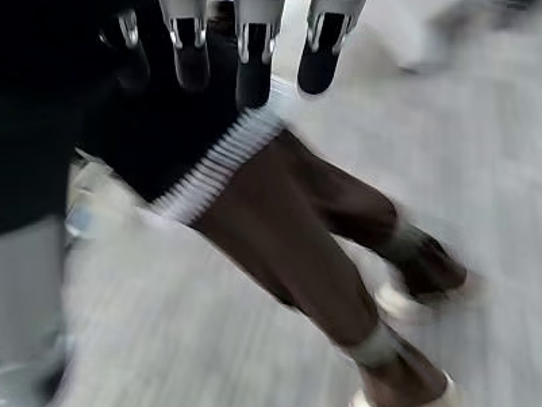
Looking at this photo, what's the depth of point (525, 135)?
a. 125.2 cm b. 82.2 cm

a

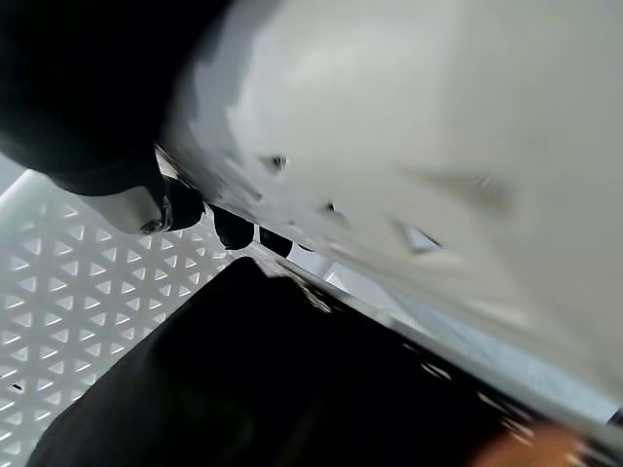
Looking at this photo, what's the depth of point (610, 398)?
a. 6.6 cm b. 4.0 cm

a

